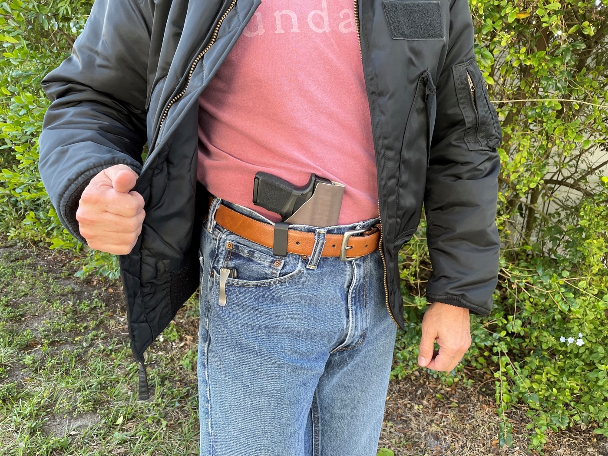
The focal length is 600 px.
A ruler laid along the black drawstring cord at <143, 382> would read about 8.2 centimetres.
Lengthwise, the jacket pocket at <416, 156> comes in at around 29.2 centimetres.
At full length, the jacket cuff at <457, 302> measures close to 12.0 centimetres.
